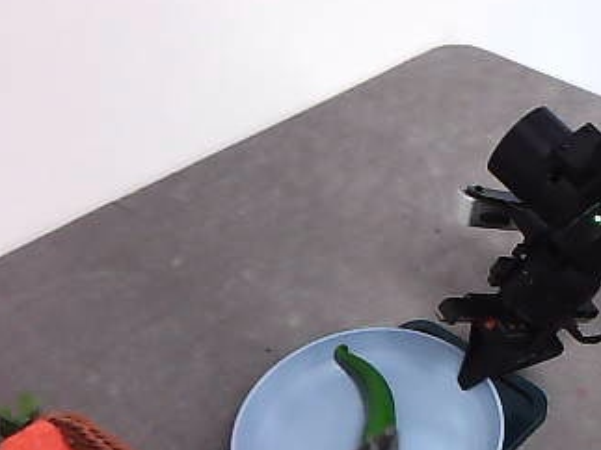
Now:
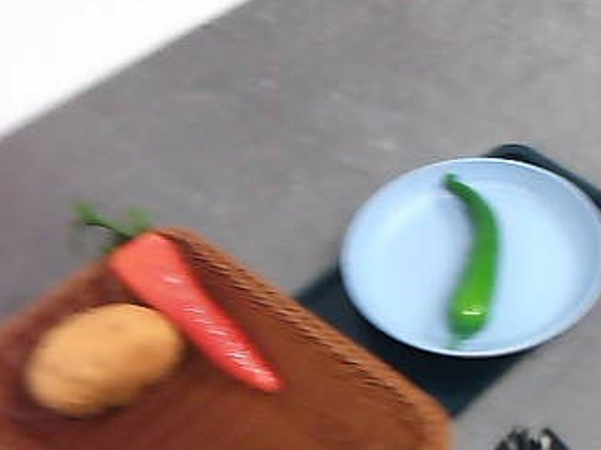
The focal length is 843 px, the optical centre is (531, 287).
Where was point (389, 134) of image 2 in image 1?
[296, 311]
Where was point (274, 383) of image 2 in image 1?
out of view
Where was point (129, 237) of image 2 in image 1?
[16, 424]
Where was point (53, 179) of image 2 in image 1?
out of view
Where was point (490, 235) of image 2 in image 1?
[384, 411]
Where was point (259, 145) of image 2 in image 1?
[162, 323]
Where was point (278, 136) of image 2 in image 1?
[182, 313]
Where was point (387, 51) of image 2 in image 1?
[298, 229]
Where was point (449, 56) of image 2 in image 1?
[359, 235]
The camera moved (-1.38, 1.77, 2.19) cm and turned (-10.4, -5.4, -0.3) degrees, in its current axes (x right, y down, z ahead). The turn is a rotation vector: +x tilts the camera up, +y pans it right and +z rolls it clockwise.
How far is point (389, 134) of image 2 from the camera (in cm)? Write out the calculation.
Same point in image 1: (296, 311)
Lens distortion: small
Without the rotation = (296, 311) rotated by (10.4, 5.4, 0.3) degrees = (378, 157)
Disparity in y = 157 − 134 = 23 px
Pixels from centre = 157 − 287 = -130 px
Depth = (focal length × move down − pixels from centre × move ahead) ÷ disparity = (843 × 1.77 − (-130) × 2.19) ÷ 23 = (1492.11 − (-284.7)) ÷ 23 = 1776.81 ÷ 23 = 77.3 cm
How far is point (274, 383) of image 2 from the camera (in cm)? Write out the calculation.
Same point in image 1: out of view, so can't triangulate
Depth ≈ 57.6 cm
